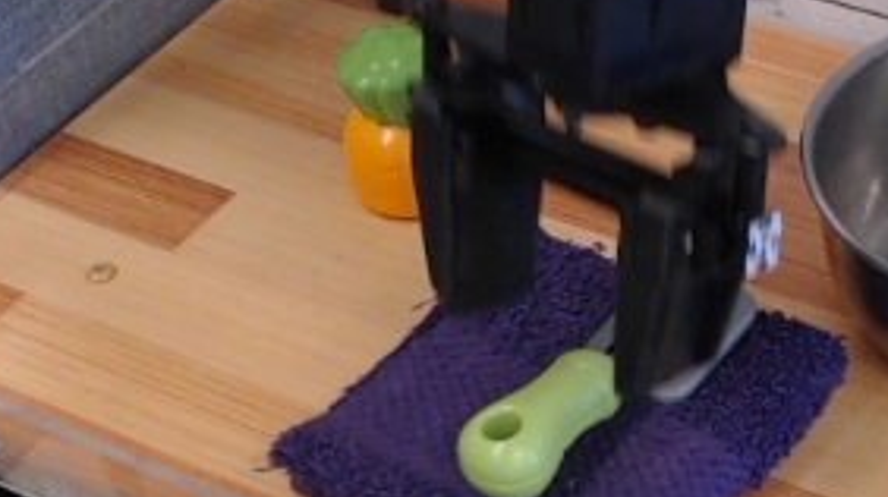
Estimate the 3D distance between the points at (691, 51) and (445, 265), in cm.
7.6
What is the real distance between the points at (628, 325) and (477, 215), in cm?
5.5
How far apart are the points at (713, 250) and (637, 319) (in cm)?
2.2
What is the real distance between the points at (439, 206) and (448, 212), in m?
0.003
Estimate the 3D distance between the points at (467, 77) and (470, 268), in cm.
4.4
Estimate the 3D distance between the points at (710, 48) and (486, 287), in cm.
7.9
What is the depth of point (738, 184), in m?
0.374
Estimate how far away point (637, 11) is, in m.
0.379
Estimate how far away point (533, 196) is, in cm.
43.8
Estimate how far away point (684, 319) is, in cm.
40.1
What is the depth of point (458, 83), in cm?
41.5
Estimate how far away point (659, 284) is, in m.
0.381
